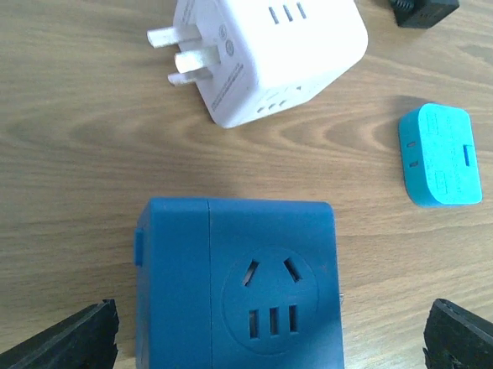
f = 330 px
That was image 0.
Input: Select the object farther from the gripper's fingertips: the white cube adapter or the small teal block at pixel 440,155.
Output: The small teal block
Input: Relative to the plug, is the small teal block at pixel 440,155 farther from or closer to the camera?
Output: Farther
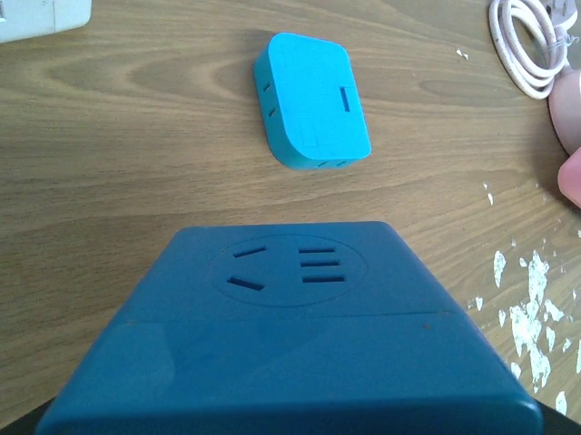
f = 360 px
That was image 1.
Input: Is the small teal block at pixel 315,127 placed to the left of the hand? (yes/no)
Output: No
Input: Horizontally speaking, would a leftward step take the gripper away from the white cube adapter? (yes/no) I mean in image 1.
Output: No
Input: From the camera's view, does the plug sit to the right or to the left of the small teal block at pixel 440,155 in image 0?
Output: Left
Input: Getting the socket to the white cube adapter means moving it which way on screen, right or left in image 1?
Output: Left
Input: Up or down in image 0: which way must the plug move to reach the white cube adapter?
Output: Up
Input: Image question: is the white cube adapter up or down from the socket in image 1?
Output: Up
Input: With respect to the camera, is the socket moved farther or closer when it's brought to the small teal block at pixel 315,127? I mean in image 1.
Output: Farther
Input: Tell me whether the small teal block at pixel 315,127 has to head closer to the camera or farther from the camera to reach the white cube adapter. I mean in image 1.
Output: Closer
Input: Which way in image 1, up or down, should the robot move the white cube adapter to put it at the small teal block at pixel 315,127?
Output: Down
